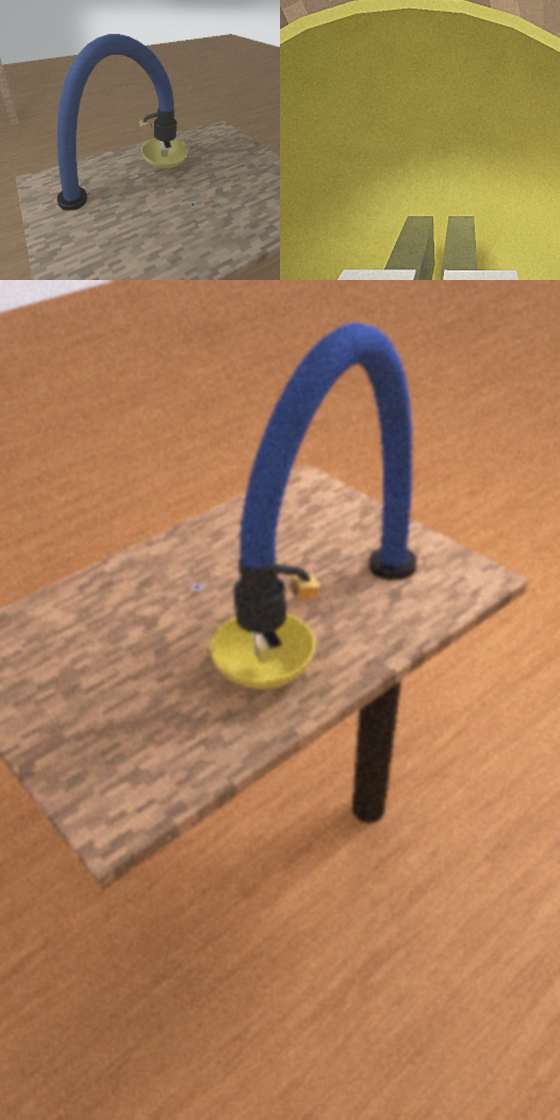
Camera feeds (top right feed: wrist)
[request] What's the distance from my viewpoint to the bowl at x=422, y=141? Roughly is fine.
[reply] 14 cm
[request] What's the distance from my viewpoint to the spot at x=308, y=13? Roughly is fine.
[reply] 14 cm
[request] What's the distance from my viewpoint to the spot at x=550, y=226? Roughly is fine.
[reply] 13 cm
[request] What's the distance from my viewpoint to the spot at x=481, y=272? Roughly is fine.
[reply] 8 cm
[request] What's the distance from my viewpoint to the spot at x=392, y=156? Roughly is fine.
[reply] 14 cm
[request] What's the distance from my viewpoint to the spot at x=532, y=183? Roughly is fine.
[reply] 13 cm
